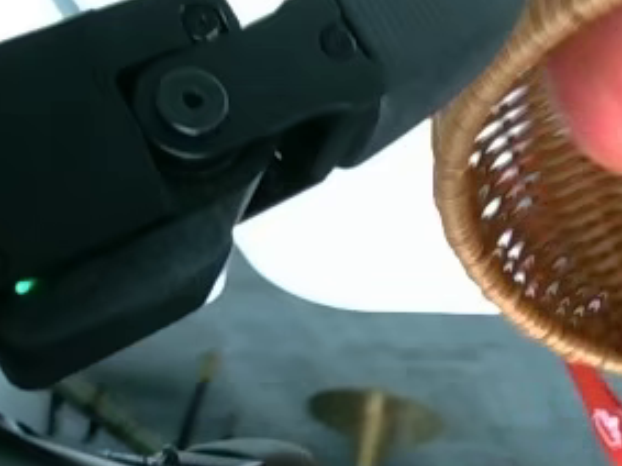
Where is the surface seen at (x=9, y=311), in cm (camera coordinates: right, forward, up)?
(-2.5, 7.4, -0.7)

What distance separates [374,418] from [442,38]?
2725 millimetres

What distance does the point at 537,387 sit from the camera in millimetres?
2299

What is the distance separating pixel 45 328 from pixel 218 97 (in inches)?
1.00

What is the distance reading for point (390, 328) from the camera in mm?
2134

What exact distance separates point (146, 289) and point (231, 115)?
0.018 m

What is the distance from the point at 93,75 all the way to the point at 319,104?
0.069 feet

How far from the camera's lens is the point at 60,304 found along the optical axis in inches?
2.99

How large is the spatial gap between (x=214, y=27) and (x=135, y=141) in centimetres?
1.5

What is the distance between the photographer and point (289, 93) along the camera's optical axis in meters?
0.084

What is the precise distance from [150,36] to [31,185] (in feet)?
0.060

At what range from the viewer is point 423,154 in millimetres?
353

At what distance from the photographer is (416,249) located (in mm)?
420

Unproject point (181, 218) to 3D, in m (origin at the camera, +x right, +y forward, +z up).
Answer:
(-0.012, 0.081, 0.001)

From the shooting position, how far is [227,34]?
0.084m

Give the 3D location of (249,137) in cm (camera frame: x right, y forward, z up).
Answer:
(-0.6, 8.1, 0.9)

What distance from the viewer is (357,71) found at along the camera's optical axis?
8.8cm

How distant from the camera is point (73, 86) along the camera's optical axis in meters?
0.077
